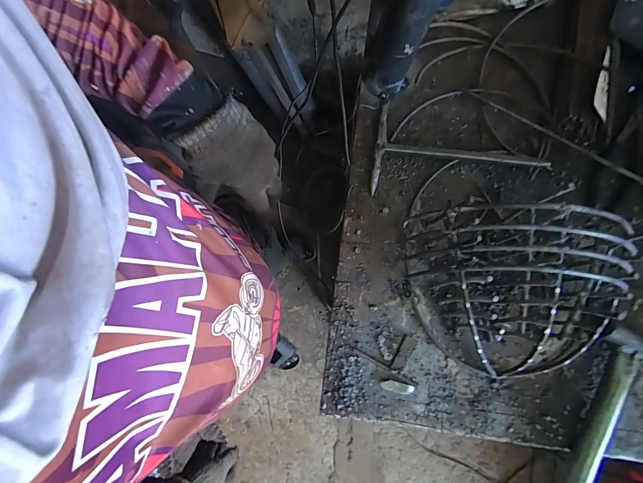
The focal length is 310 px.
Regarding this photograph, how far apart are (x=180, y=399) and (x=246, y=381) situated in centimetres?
8.1

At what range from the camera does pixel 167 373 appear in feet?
0.775

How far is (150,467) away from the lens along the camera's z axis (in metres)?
0.253

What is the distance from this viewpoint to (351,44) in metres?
1.057

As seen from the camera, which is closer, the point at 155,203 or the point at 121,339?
the point at 121,339

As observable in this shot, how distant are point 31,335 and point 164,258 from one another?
9.4cm

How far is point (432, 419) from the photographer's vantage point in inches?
14.34

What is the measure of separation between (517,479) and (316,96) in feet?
5.455

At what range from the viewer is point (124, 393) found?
208 millimetres

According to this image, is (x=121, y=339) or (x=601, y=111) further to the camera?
(x=601, y=111)

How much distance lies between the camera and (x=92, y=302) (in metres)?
0.144

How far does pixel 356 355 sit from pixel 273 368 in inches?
37.71

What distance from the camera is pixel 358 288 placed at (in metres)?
0.385

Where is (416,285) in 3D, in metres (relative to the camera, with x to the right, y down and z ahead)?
(0.120, 0.056, 0.392)

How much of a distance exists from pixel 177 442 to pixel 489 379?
34.1 cm

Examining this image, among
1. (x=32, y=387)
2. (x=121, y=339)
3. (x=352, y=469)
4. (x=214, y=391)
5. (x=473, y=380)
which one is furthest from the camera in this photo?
(x=352, y=469)

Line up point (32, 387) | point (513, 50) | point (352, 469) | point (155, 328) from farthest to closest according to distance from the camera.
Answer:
1. point (352, 469)
2. point (513, 50)
3. point (155, 328)
4. point (32, 387)

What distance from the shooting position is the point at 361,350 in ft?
1.223

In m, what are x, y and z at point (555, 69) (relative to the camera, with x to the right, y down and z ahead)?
(0.311, -0.228, 0.414)

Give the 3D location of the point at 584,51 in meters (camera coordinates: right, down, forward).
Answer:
(0.338, -0.245, 0.402)

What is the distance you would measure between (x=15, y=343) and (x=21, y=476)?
2.04 inches

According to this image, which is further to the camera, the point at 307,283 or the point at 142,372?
the point at 307,283

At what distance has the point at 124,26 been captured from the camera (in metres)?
0.292
